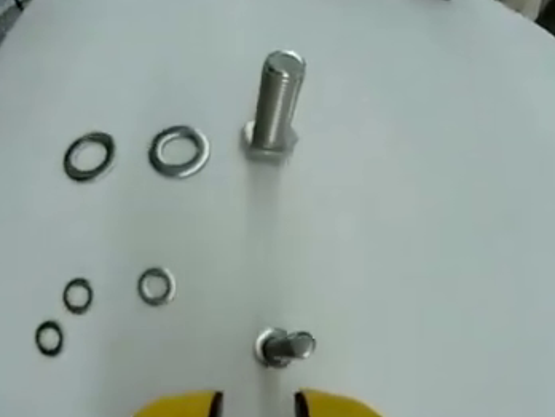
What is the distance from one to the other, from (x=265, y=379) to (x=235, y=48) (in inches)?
8.72

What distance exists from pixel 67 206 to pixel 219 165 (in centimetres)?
9.0

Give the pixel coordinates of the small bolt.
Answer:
(286, 347)

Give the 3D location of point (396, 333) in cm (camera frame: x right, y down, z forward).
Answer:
(6.5, 6.5, 16.5)

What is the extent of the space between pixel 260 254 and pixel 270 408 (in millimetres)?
77

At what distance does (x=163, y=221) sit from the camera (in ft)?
0.556

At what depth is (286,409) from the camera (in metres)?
0.141

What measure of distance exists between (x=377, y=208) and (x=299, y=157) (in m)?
0.055

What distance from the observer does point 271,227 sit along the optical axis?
17.8cm

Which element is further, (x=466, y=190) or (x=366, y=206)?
(x=466, y=190)

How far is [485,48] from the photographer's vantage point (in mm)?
322

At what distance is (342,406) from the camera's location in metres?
0.084

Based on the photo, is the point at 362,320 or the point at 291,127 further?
the point at 291,127

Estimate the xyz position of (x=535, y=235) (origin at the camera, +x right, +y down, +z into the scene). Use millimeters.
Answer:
(209, 15, 214)

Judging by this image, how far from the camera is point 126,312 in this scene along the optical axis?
14.7 centimetres

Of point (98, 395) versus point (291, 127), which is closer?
point (98, 395)

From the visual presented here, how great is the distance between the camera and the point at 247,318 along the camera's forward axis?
6.16 inches

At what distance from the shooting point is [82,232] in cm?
15.9
